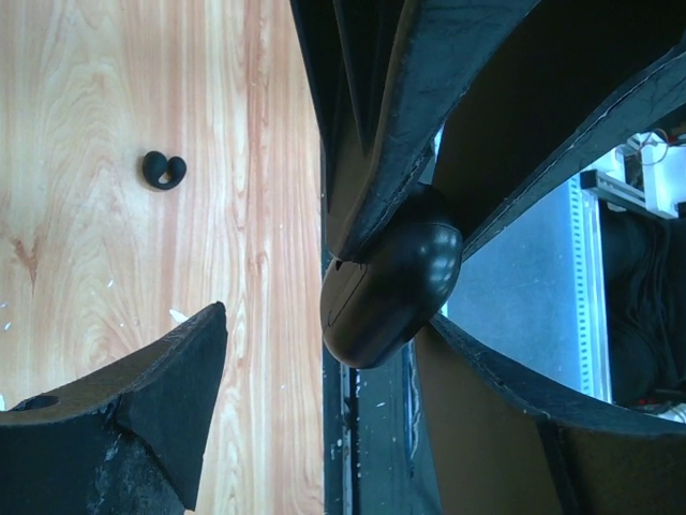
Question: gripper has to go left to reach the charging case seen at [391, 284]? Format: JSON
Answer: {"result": false}

